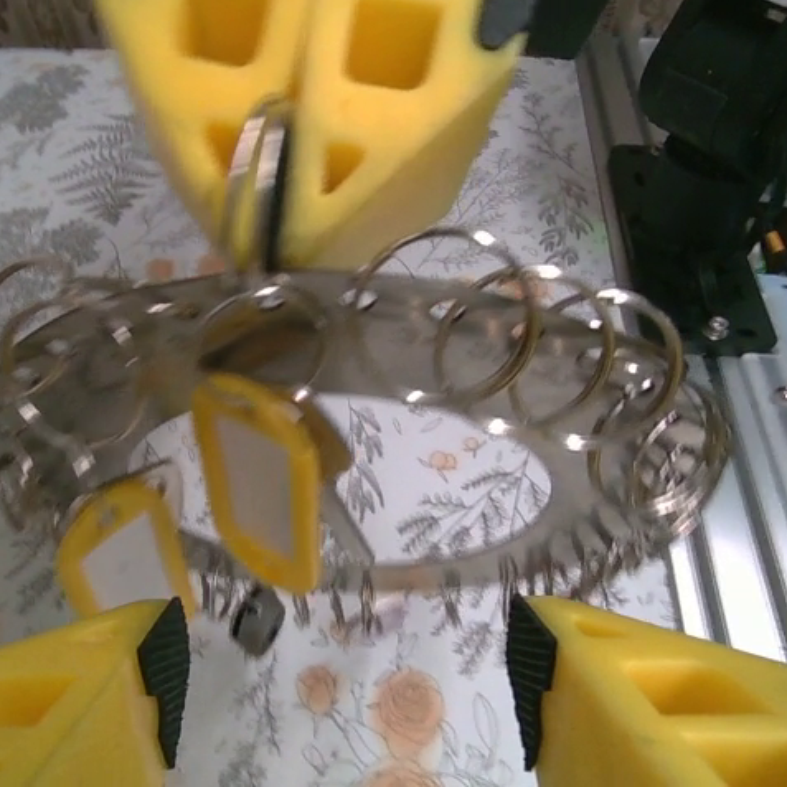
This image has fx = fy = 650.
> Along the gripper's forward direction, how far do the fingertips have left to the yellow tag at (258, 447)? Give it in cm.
0.9 centimeters
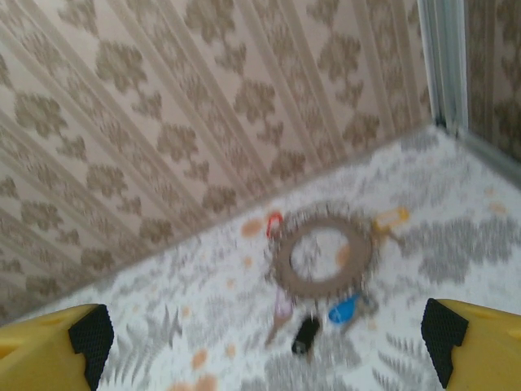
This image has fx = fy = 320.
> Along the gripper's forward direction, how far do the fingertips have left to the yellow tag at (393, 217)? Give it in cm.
30.4 centimeters
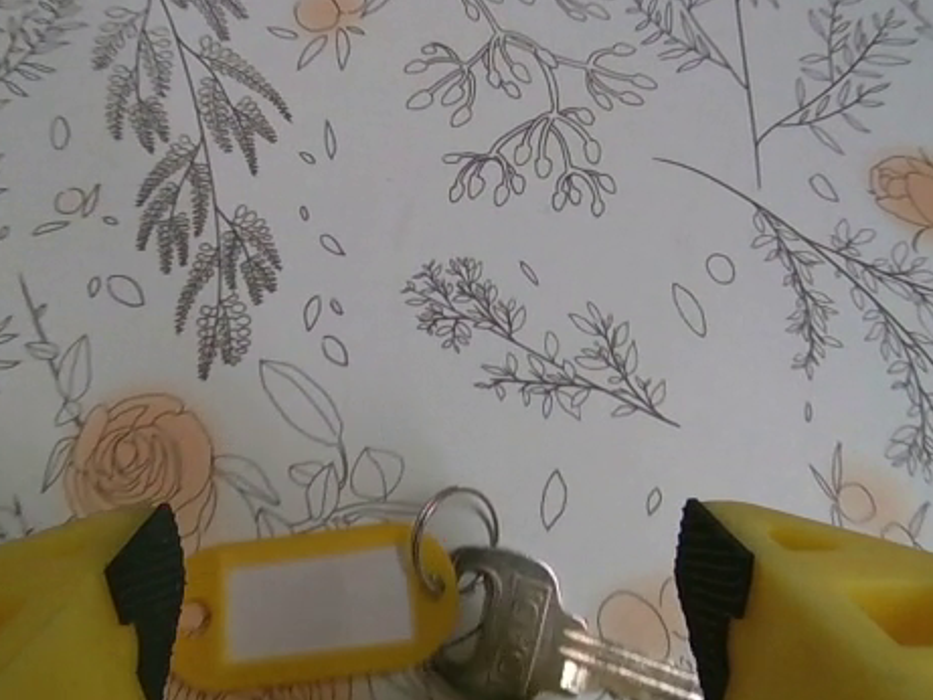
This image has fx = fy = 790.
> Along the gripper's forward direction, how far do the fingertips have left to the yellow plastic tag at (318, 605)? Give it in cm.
2.1 centimeters
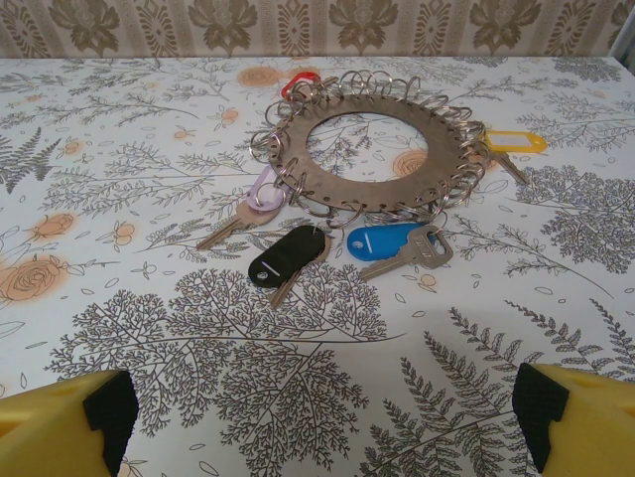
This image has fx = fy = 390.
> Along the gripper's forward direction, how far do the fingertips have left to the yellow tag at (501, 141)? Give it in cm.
21.5 centimeters
